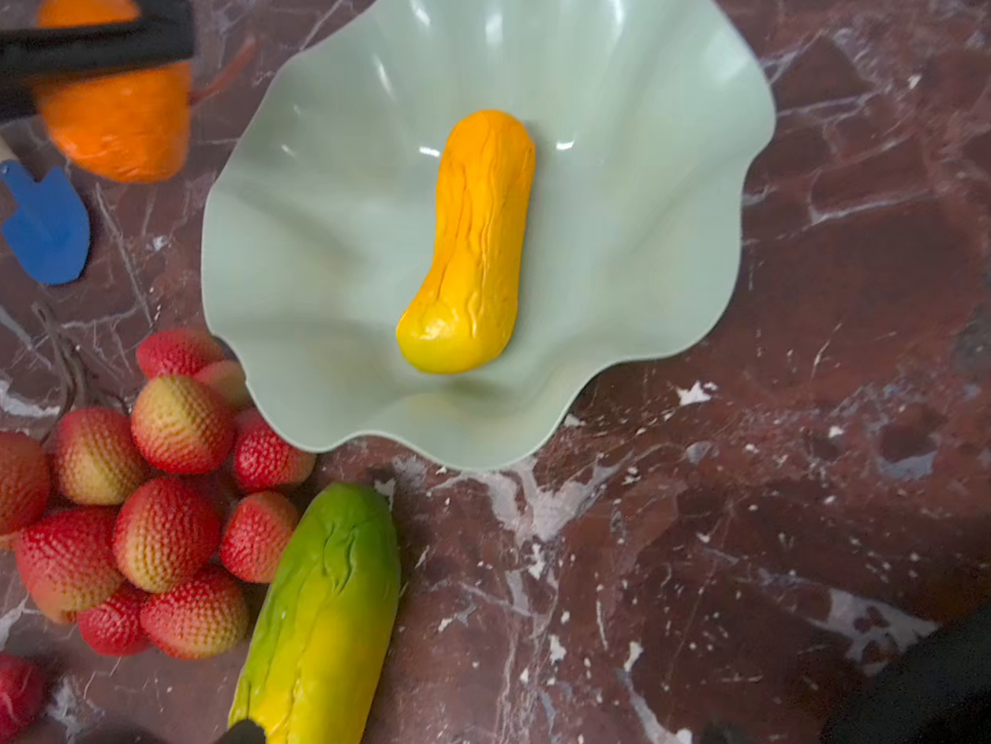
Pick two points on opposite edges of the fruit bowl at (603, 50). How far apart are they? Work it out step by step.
Actual span ~ 21.4 cm
Edge pixels: (243, 364), (737, 34)
Span in the image = sqrt((737 - 243)**2 + (364 - 34)**2) = 594 px
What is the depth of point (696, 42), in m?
0.200
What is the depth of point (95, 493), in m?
0.212
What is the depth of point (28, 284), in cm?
36.5
